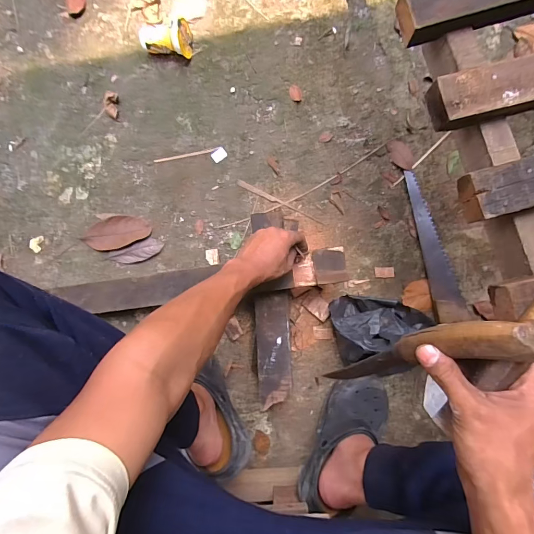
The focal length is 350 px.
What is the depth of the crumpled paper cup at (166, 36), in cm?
72.8
